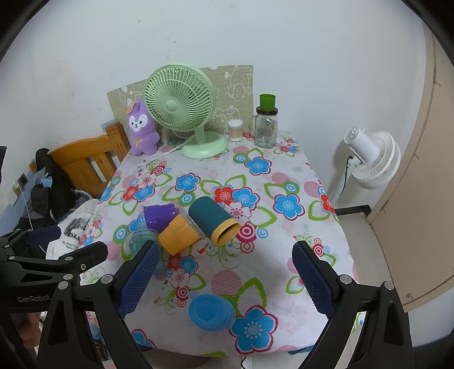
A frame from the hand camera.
Q1. If a banner gradually covered the image from the top down, which of the dark teal cup @ (213, 221) or the blue cup @ (211, 312) would be hidden first?
A1. the dark teal cup

Q2. Advising a photographer using on-camera flash on two matching objects: which risks being overexposed, the blue cup @ (211, 312) or the dark teal cup @ (213, 221)?
A2. the blue cup

